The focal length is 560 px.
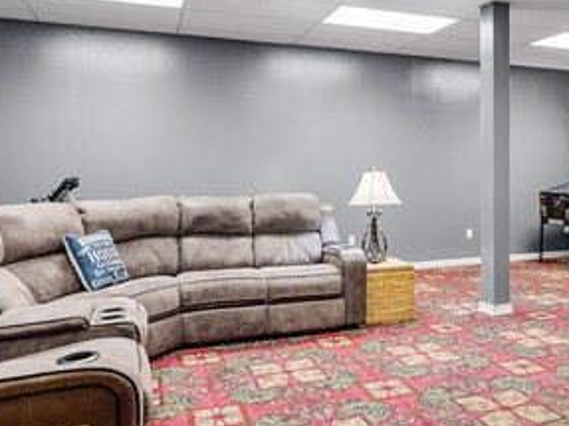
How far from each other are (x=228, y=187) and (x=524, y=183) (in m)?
4.01

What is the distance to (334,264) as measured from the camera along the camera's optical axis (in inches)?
180

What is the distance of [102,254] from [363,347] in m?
1.95

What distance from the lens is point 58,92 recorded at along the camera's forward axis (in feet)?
19.0

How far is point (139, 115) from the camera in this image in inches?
236

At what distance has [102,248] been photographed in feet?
13.9

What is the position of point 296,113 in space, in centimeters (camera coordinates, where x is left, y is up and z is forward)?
(-17, 114, 639)

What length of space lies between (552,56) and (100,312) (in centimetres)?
591

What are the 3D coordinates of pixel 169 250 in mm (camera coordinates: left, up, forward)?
(872, -285, 4635)

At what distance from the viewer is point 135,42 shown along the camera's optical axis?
5912mm

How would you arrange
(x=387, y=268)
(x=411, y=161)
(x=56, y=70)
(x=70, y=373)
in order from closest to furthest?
(x=70, y=373)
(x=387, y=268)
(x=56, y=70)
(x=411, y=161)

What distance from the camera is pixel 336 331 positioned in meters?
4.41

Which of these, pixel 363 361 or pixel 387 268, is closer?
pixel 363 361

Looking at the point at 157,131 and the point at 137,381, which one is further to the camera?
the point at 157,131

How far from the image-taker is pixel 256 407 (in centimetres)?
303

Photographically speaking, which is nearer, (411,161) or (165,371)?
(165,371)

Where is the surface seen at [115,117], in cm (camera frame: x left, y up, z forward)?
(166, 98, 594)

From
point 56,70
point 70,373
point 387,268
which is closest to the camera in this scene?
point 70,373

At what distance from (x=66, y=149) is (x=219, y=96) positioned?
158 centimetres

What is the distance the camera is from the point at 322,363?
12.0 ft

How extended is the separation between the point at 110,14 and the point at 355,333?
359 centimetres

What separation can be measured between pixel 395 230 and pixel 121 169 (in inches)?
125

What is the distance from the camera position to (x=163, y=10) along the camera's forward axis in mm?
5066
